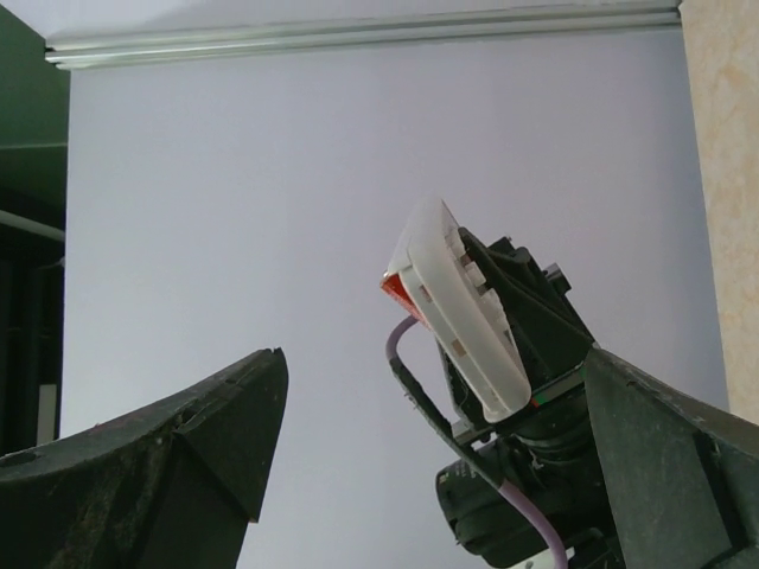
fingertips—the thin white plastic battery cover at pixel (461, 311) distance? 2.8 centimeters.
